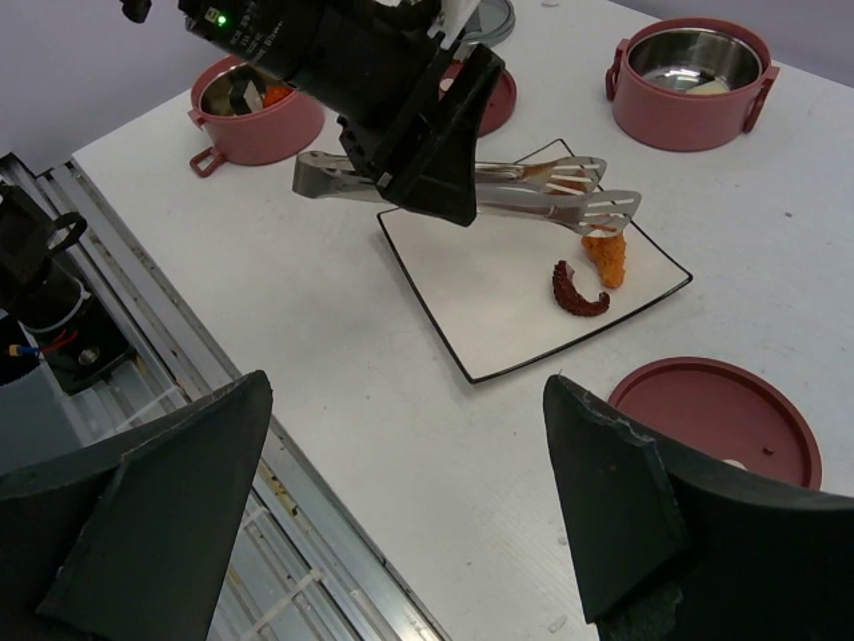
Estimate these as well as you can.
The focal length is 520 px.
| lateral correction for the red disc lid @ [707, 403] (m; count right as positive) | 0.22 |
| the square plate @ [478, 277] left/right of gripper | right |
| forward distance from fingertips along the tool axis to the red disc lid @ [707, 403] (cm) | 13 |
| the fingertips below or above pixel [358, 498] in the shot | above |
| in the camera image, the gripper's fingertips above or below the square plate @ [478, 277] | below |
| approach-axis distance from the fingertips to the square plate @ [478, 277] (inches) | 10 |
